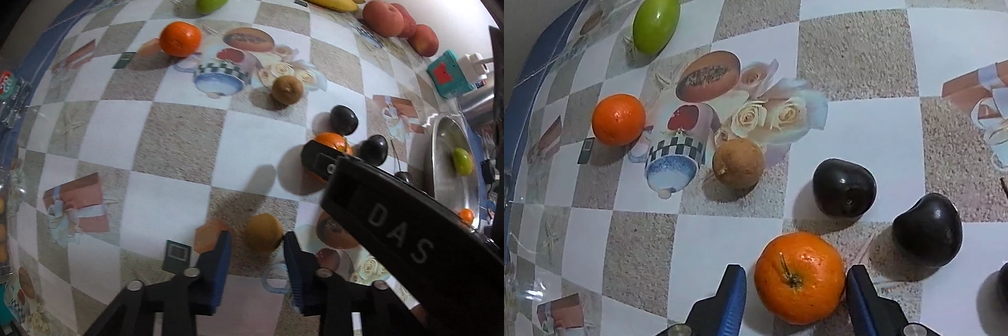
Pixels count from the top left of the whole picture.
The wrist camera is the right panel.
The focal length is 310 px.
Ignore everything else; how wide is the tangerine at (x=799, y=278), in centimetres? The tangerine at (x=799, y=278): about 3.7 cm.
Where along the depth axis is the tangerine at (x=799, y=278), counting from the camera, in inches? Its depth is about 4.4 in.
